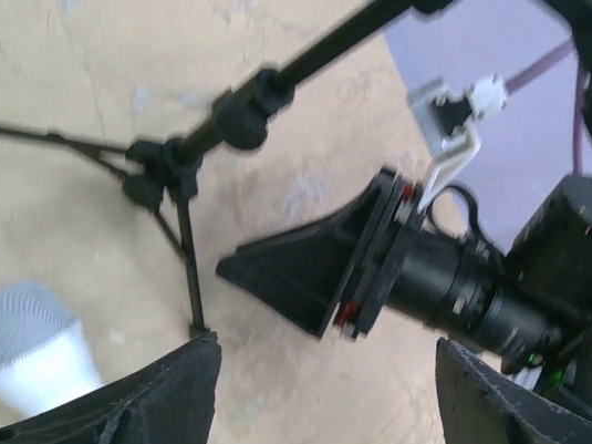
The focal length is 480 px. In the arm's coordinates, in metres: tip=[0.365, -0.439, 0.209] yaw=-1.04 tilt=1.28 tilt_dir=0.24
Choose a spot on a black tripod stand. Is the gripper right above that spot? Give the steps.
Black tripod stand: at (168, 159)
Where the gripper would land: (113, 383)
Error right in the image ≈ -0.014 m, after correcting for the viewing angle (in raw pixels, the point is right of the landing spot)
Error up in the image ≈ 0.110 m
Image right, in the arm's axes = (cos(yaw), sin(yaw)) = (cos(-1.04), sin(-1.04)) = (0.506, -0.862)
Image up, in the arm's axes = (-sin(yaw), cos(yaw)) = (0.862, 0.506)
Move = error right * image right + error up * image up = -0.014 * (0.506, -0.862) + 0.110 * (0.862, 0.506) = (0.088, 0.068) m
Target = tip + move = (0.365, -0.439) + (0.088, 0.068) = (0.453, -0.371) m
Distance to move = sqrt(0.088^2 + 0.068^2) = 0.111 m
Lined up (within 0.02 m)? 0.111 >= 0.02, so no
